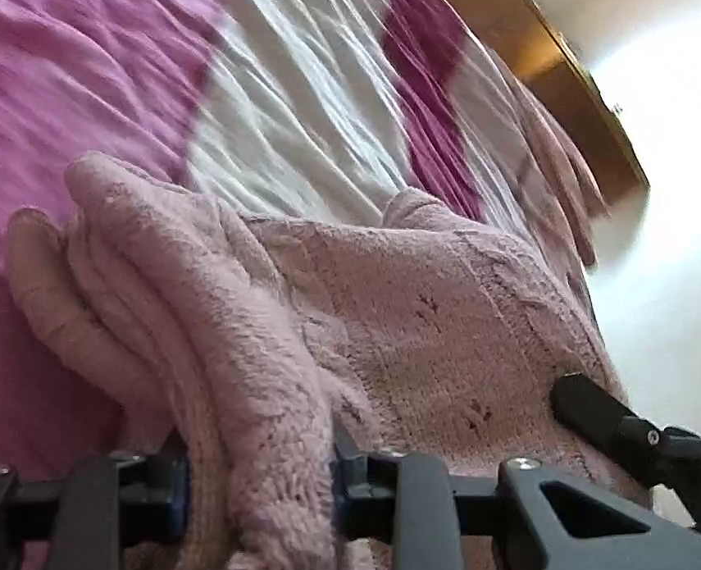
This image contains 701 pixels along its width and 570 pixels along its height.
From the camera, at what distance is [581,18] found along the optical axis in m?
2.820

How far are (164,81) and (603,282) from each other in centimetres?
212.1

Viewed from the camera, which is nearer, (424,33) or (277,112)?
(277,112)

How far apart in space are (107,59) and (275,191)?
0.144m

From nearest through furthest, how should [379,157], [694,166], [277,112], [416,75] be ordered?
[277,112]
[379,157]
[416,75]
[694,166]

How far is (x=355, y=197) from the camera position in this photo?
49.0 cm

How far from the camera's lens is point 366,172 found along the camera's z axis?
20.95 inches

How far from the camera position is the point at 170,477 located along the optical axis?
96 mm

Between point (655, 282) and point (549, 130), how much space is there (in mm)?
1175

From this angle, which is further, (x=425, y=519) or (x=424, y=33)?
(x=424, y=33)

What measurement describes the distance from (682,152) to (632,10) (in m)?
0.939

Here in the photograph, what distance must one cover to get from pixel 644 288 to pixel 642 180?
0.462 metres

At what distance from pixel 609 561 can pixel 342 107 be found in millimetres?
573

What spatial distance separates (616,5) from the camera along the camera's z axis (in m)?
2.694

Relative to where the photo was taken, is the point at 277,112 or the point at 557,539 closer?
the point at 557,539

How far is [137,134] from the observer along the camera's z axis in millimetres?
319

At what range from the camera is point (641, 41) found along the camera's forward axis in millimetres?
2527

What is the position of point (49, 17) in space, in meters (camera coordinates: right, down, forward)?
(-0.171, -0.158, 0.300)

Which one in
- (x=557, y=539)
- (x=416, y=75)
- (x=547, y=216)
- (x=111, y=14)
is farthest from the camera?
(x=547, y=216)

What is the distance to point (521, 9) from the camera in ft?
7.481

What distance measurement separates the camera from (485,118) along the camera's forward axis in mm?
997

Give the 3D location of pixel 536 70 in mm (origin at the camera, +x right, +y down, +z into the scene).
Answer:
(769, -847, 2268)

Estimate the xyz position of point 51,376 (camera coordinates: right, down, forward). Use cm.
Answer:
(-11.2, 3.5, 20.9)
